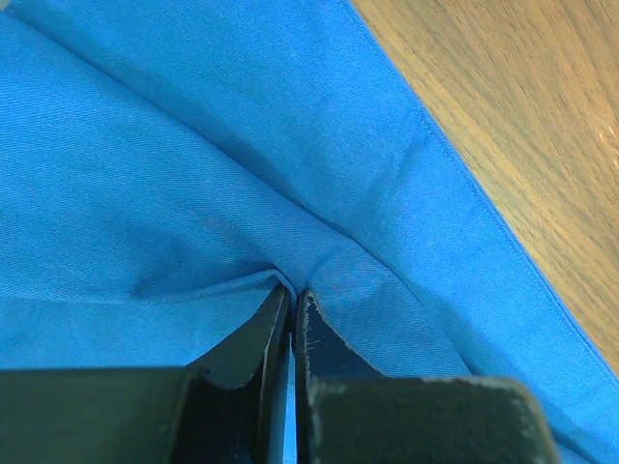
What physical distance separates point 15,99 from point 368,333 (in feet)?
0.534

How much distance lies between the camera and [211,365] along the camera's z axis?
7.5 cm

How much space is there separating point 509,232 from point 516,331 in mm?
46

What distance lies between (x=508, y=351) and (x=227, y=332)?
126 millimetres

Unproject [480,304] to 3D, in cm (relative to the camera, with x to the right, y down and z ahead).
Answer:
(7.1, 3.0, 16.2)

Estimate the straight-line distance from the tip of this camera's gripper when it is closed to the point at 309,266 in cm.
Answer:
1.4

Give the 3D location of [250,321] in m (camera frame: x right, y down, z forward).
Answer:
(-0.018, 0.024, 0.105)

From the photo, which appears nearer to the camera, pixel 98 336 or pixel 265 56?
pixel 265 56

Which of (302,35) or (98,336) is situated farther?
(98,336)

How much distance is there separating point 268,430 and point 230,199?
0.100 m

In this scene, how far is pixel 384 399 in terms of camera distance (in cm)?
3.2

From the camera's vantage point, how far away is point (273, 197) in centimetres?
15.2

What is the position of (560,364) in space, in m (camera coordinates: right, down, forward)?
(0.111, 0.059, 0.169)

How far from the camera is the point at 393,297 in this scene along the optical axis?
160 mm

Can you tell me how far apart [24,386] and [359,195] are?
0.131m

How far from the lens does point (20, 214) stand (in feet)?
0.483

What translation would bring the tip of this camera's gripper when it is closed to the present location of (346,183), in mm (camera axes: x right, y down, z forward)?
(21, -45, 3)

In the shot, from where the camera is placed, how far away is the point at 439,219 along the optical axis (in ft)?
0.505

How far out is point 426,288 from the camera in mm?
161

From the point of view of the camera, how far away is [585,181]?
15.1cm

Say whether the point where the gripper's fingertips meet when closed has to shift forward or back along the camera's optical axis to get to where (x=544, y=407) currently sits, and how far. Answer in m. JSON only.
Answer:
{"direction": "forward", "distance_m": 0.025}

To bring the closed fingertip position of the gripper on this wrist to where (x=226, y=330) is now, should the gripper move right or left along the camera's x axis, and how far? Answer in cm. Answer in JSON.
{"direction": "left", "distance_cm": 3.1}

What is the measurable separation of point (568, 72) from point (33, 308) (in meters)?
0.240

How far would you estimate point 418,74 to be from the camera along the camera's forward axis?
0.143 meters
